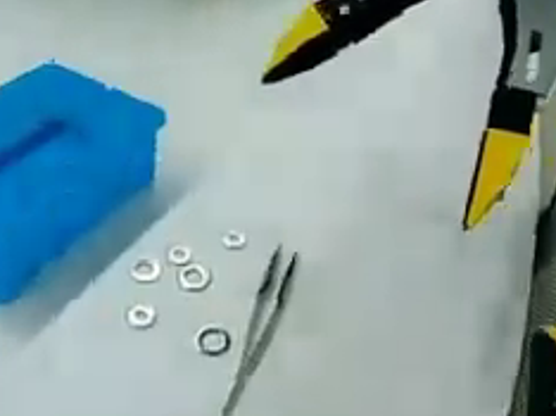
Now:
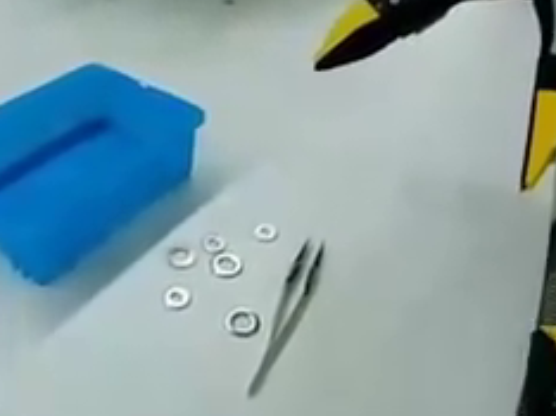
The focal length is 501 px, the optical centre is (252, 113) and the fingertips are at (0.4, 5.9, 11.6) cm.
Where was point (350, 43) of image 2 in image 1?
[298, 56]
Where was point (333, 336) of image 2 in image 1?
[308, 351]
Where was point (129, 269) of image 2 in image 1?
[92, 285]
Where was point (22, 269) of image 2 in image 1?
out of view
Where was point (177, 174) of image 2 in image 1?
[138, 180]
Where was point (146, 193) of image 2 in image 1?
[106, 202]
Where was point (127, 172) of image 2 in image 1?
[86, 179]
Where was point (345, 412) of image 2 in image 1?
out of view
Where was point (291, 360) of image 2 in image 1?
[265, 379]
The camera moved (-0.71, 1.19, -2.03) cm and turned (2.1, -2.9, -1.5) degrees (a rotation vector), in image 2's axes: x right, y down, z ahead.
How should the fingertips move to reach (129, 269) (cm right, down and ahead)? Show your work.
In image 1: (92, 285)
Lens distortion: too large to triangulate
Estimated depth ≈ 29.0 cm
Right of the camera ≈ -7.5 cm
Down from the camera ≈ 9.6 cm
From the fingertips = (right, down, depth) − fingertips = (-7.5, 9.6, 29.0) − (0.4, 5.9, 11.6) = (-7.9, 3.7, 17.4) cm
Is that point where the fingertips would close? no
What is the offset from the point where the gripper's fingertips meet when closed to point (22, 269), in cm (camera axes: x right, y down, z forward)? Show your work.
In image 1: out of view, so can't triangulate
Estimated depth ≈ 25.8 cm
Right of the camera ≈ -13.3 cm
Down from the camera ≈ 9.1 cm
From the fingertips = (right, down, depth) − fingertips = (-13.3, 9.1, 25.8) − (0.4, 5.9, 11.6) = (-13.7, 3.2, 14.2) cm
Is that point where the fingertips would close? no
